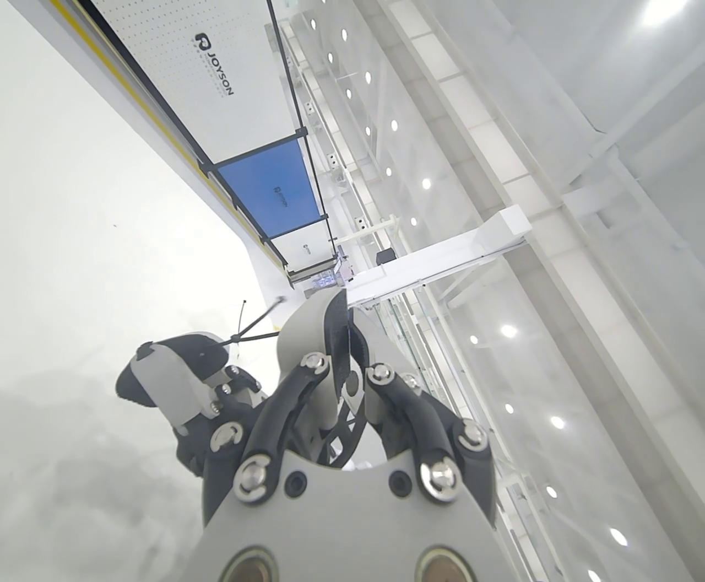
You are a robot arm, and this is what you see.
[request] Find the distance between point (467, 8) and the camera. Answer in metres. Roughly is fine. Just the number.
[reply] 3.3
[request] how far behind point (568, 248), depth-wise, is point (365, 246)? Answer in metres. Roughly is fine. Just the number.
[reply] 2.1
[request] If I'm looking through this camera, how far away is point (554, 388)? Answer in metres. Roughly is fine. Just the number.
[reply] 3.2
